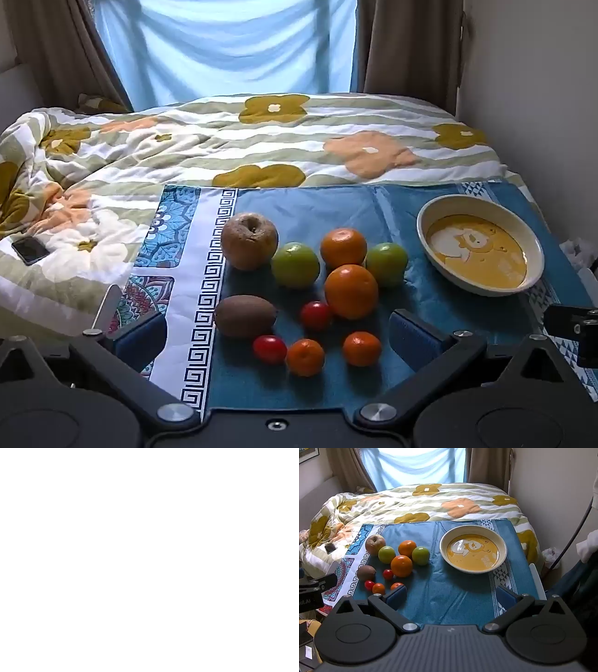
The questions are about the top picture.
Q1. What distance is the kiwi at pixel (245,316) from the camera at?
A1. 13.9 in

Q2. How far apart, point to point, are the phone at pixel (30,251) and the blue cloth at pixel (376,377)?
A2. 35.5 in

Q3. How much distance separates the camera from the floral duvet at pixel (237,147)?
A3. 44.4 in

